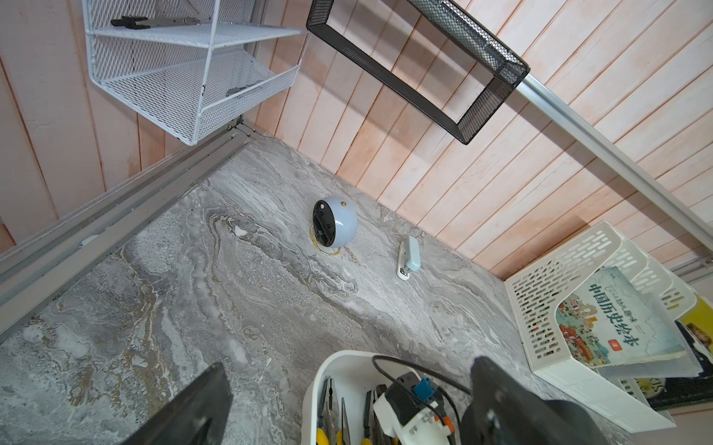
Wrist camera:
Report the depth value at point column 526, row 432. 66 mm.
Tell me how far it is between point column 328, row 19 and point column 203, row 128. 363 mm.
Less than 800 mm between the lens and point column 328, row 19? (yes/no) Yes.
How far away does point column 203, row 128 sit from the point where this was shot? 301 mm.
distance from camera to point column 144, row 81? 326 mm.
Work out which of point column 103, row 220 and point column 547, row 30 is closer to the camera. Point column 103, row 220.
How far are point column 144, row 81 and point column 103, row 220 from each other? 187 mm.
